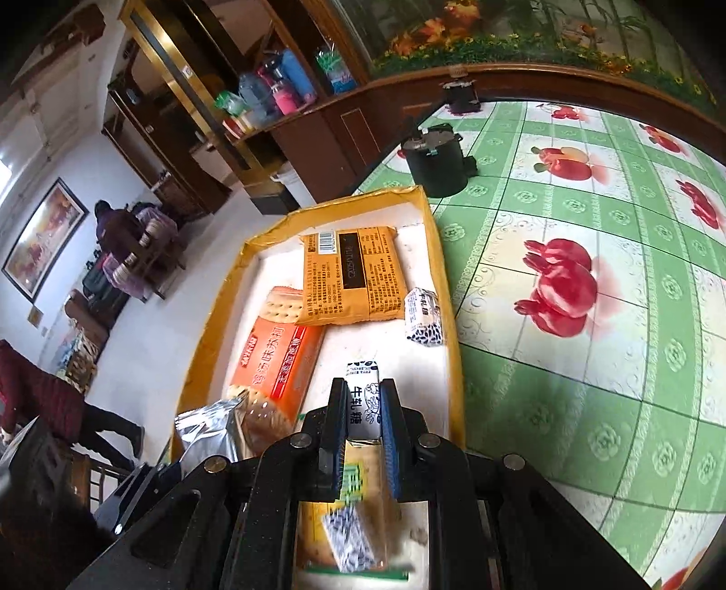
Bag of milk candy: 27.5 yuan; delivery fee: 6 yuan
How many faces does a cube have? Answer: Six faces
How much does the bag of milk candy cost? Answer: 27.5 yuan
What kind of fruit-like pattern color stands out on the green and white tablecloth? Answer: Red
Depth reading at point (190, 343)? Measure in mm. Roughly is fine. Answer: 1700 millimetres
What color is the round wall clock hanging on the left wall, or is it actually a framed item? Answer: Framed
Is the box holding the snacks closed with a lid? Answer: No, it's open
